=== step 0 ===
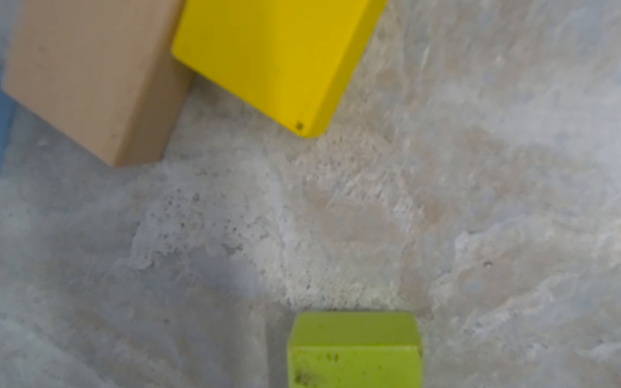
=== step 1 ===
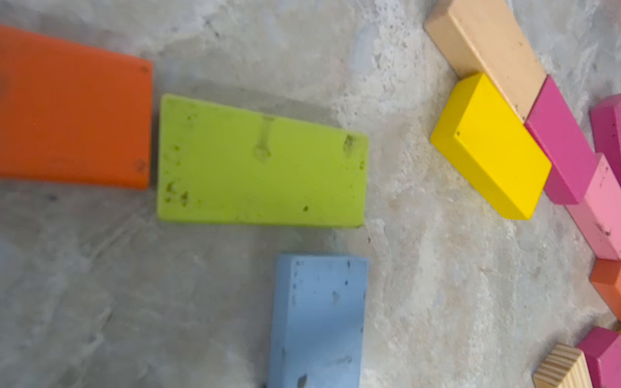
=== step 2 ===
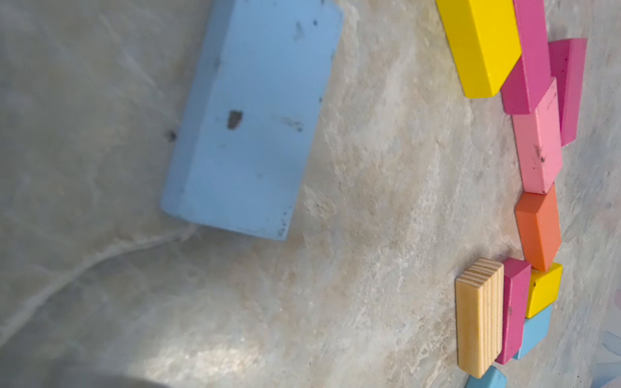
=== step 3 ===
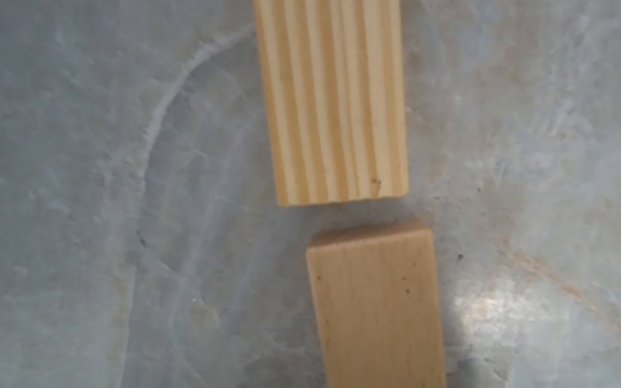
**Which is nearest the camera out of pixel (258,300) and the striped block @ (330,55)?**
the striped block @ (330,55)

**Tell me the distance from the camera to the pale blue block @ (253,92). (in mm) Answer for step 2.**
83 millimeters

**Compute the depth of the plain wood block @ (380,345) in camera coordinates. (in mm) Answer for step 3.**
76 millimeters

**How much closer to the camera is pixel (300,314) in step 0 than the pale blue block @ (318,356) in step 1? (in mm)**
21 millimeters

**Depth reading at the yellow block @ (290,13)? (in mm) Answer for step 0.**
64 millimeters

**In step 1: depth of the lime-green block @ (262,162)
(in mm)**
99 millimeters

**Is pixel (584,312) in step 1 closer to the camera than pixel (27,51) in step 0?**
no

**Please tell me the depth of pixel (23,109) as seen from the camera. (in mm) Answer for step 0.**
101 millimeters

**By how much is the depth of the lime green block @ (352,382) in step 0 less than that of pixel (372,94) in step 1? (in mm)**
58 millimeters

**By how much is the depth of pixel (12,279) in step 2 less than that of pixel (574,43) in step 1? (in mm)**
106 millimeters

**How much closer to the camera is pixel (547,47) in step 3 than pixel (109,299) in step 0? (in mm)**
29 millimeters

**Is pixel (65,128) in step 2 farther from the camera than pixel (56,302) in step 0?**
no

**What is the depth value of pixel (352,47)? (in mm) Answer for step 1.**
127 millimeters

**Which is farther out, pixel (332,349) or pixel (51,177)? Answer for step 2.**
pixel (332,349)

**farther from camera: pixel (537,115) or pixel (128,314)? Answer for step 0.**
pixel (128,314)

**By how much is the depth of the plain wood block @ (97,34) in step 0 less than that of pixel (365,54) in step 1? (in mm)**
53 millimeters

